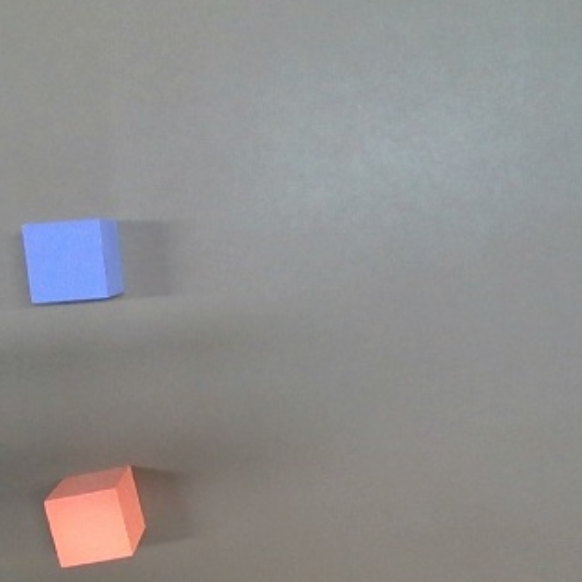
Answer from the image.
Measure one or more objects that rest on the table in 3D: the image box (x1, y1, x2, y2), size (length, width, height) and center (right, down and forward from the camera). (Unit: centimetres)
- orange cube: [44, 466, 146, 567]; [7.1, 6.6, 6.2]; [-16.0, 18.4, 58.7] cm

